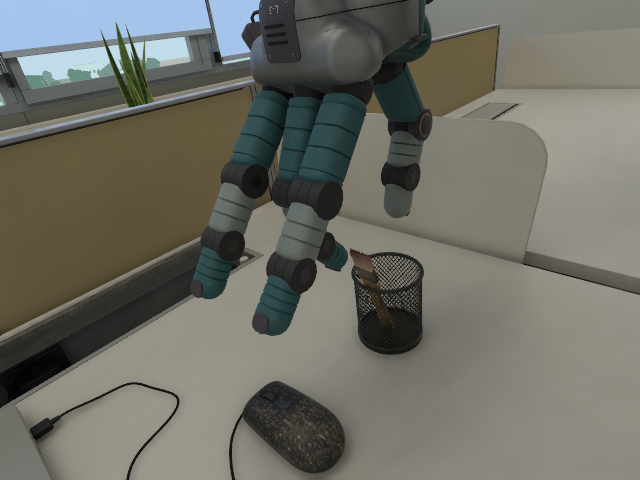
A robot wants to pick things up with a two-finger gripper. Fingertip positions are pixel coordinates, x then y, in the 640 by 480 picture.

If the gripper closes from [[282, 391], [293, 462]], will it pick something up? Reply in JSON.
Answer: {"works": false, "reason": "too_narrow"}

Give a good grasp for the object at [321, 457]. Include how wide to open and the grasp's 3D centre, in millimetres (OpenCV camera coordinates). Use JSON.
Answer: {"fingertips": [[256, 460], [326, 400]], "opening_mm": 89, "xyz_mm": [-26, 186, 387]}

